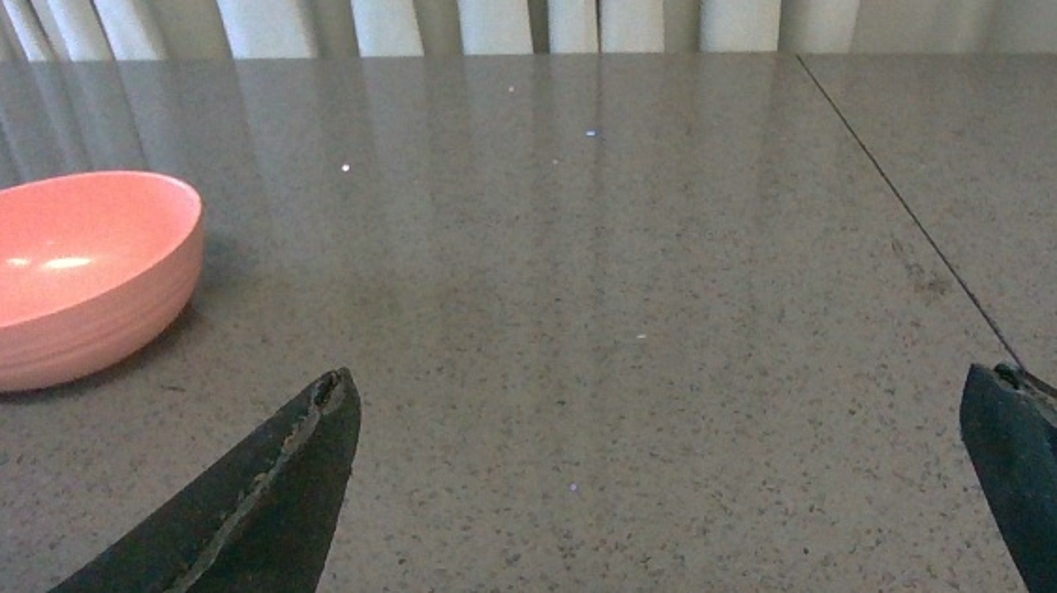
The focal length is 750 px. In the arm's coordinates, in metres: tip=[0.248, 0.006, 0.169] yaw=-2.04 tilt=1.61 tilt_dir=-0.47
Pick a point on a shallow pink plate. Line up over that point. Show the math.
Shallow pink plate: pixel (85, 256)
Where the gripper would land: below the picture
Offset right in the picture ≈ -0.271 m
Offset up in the picture ≈ 0.254 m
Picture right, in the arm's axes = (cos(yaw), sin(yaw)) = (cos(-2.04), sin(-2.04)) = (-0.452, -0.892)
Picture up, in the arm's axes = (-sin(yaw), cos(yaw)) = (0.892, -0.452)
Move = offset right × picture right + offset up × picture up = -0.271 × (-0.452, -0.892) + 0.254 × (0.892, -0.452) = (0.349, 0.127) m
New position = tip + move = (0.248, 0.006) + (0.349, 0.127) = (0.597, 0.133) m
Distance to move = √(0.349² + 0.127²) = 0.371 m
Lined up to begin with (within 0.02 m)? 0.371 ≥ 0.02, so no
